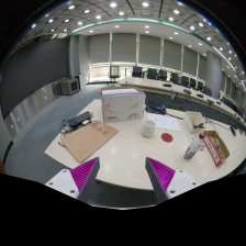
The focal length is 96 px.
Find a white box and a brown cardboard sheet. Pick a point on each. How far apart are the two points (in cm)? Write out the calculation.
White box: at (122, 104), depth ≈ 66.7 cm
Brown cardboard sheet: at (89, 140), depth ≈ 57.6 cm
Gap in the image plane ≈ 31.4 cm
Depth gap = 66.7 - 57.6 = 9.1 cm
Distance = √(gap in the image plane² + depth gap²) = √(31.4² + 9.1²) = 32.7 cm
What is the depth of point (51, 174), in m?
0.903
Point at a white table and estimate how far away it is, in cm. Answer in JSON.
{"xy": [126, 159], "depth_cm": 47.9}
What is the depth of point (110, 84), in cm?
451.5
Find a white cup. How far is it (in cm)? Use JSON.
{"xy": [148, 128], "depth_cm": 57.8}
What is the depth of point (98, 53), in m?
4.004
